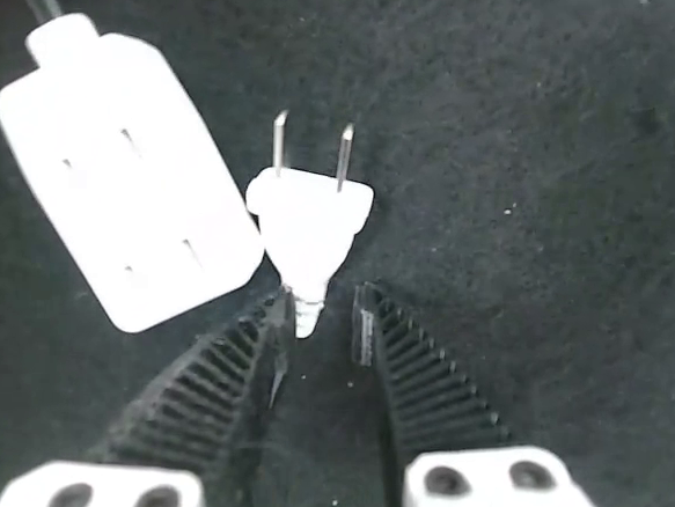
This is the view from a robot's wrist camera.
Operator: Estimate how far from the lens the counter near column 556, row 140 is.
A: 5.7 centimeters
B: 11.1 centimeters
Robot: B
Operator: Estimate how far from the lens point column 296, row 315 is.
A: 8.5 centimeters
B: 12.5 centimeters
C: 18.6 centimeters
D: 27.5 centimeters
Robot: B
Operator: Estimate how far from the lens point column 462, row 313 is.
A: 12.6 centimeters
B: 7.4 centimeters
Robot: A
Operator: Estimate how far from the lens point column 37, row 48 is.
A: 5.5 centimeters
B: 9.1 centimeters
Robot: B
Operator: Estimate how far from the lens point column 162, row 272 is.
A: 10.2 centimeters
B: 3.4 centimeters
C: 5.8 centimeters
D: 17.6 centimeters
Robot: A
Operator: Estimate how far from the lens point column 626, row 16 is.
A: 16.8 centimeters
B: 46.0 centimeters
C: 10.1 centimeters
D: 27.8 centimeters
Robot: C
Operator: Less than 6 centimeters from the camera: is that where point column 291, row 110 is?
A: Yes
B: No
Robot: B
